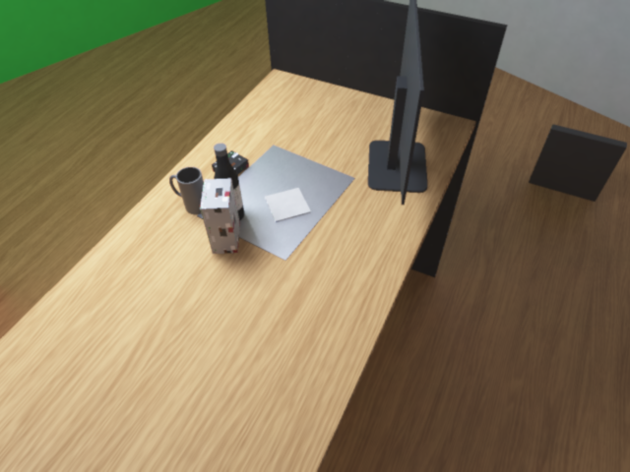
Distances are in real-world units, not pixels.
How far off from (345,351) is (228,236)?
39.3 centimetres

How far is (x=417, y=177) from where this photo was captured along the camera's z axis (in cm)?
141.1

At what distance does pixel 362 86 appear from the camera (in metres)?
1.700

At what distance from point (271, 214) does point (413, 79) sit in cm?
50.5

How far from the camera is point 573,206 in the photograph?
2.521 m

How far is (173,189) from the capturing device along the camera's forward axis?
1.335 meters

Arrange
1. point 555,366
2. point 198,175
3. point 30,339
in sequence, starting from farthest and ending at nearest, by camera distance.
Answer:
point 555,366, point 198,175, point 30,339

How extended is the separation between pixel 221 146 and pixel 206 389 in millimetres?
548

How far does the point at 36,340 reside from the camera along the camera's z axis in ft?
3.598

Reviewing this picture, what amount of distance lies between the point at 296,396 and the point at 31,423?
1.715 feet

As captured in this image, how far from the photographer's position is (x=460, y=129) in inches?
61.87

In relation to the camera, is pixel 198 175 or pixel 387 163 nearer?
pixel 198 175

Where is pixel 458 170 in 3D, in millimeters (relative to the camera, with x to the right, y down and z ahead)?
(515, -235, 1766)

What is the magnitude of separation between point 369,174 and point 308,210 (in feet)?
0.740

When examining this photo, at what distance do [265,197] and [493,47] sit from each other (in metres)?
0.783

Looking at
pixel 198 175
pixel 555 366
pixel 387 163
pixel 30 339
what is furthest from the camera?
pixel 555 366

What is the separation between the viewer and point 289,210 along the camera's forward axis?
133.3 centimetres

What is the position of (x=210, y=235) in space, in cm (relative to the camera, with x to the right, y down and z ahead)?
(-25.2, -0.1, 119.2)

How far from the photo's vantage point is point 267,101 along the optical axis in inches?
66.35

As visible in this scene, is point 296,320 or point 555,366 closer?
point 296,320

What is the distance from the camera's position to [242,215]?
1319mm

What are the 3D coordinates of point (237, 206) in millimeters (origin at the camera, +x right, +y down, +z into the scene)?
(-200, -75, 1281)

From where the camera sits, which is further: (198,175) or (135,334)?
(198,175)
